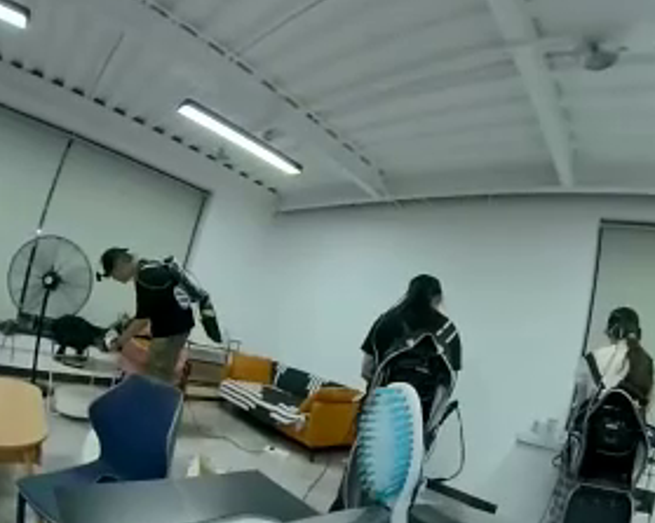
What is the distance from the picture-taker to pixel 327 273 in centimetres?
421.9

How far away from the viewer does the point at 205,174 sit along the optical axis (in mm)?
4507

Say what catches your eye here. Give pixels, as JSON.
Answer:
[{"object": "teal toothbrush", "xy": [388, 439]}]

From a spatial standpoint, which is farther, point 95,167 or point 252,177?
point 252,177

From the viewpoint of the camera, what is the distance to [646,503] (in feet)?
3.919

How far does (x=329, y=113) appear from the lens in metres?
2.976

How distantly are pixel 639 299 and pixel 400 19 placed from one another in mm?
2540

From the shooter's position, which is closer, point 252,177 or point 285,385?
point 285,385

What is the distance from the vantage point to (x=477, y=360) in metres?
2.717

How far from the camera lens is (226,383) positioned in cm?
380.2

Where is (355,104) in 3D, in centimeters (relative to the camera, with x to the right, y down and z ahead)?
(19.0, -123.0, 275.4)

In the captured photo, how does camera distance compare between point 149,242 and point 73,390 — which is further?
point 149,242

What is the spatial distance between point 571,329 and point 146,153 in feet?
15.240

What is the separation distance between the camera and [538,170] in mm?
2683

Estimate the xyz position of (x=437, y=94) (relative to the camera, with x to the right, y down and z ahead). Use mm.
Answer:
(720, -1183, 2361)

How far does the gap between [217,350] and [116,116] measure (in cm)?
291.0

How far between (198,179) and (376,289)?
2602 mm

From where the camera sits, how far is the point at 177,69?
2.841 meters
